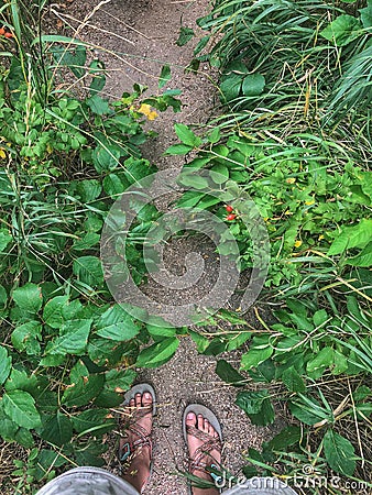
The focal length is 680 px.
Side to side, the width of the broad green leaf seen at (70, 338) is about 6 centimeters.
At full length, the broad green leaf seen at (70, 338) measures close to 11 centimeters.
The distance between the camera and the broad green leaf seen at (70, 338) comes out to 130 centimeters.
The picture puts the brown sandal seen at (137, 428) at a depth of 160 centimeters.
